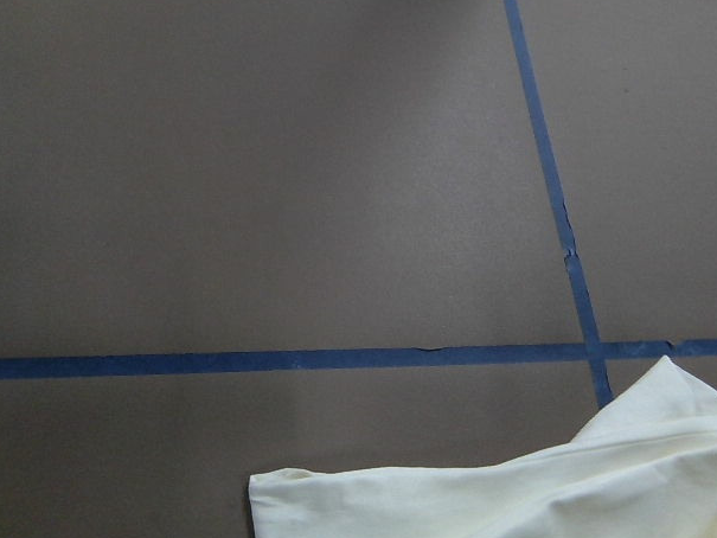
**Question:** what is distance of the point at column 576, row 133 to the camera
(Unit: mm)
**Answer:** About 368 millimeters.

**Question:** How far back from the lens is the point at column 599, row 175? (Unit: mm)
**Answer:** About 357 millimeters.

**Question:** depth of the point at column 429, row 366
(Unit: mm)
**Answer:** About 289 millimeters.

